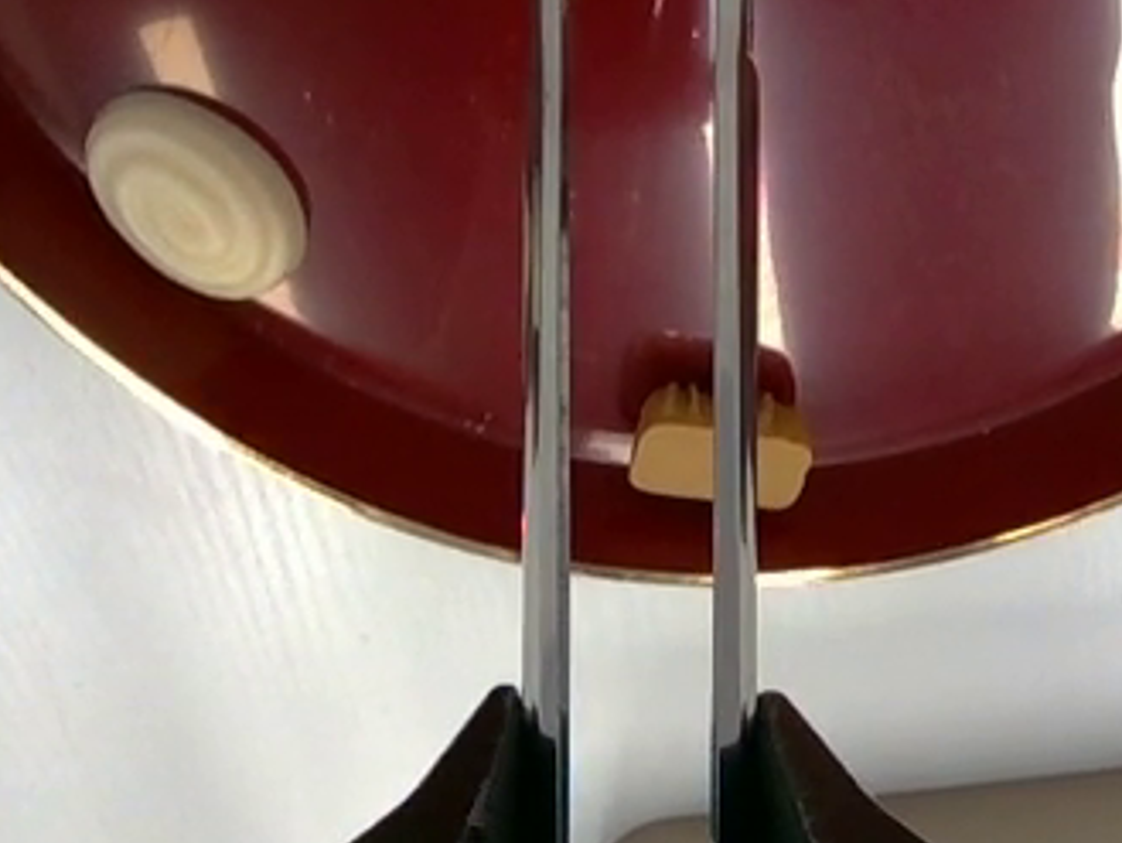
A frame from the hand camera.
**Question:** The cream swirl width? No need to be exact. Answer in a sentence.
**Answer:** That'd be about 3 centimetres.

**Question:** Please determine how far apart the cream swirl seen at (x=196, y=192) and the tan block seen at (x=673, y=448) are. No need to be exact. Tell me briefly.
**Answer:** approx 9 centimetres

